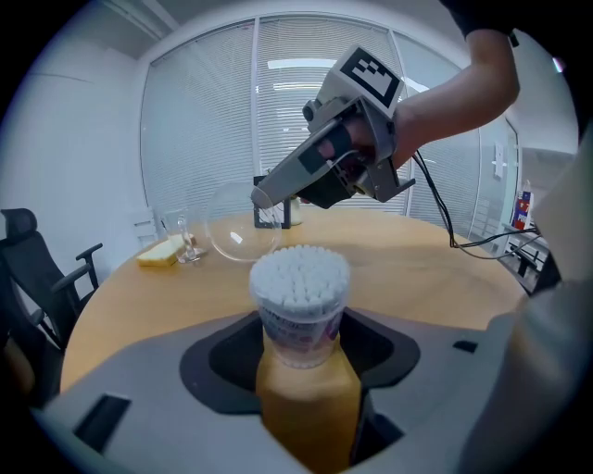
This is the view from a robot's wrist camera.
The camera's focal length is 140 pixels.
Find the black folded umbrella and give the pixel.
I'd need a view that shows the black folded umbrella, and this one doesn't.
At which pixel can you see the uncapped cotton swab container, and how far away, in cm?
(299, 296), 6 cm
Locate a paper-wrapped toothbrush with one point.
I'd need a view that shows the paper-wrapped toothbrush, and this one doesn't.
